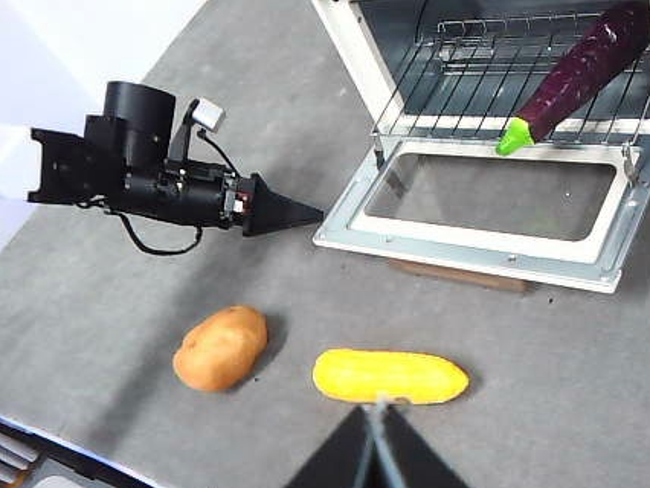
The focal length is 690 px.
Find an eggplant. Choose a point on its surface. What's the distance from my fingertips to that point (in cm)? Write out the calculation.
Where the fingertips would meet: pixel (376, 421), depth ≈ 13.4 cm
Eggplant: pixel (579, 70), depth ≈ 54.6 cm
Ahead = object depth − fingertip depth = 54.6 − 13.4 = 41.2 cm
Right of the fingertips ≈ 16.0 cm
Down from the fingertips ≈ -19.9 cm
Distance = √(ahead² + right² + down²) = √(41.2² + 16.0² + (-19.9)²) = 48.5 cm
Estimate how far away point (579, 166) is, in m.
0.625
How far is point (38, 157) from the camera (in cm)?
55.1
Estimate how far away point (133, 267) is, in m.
0.822
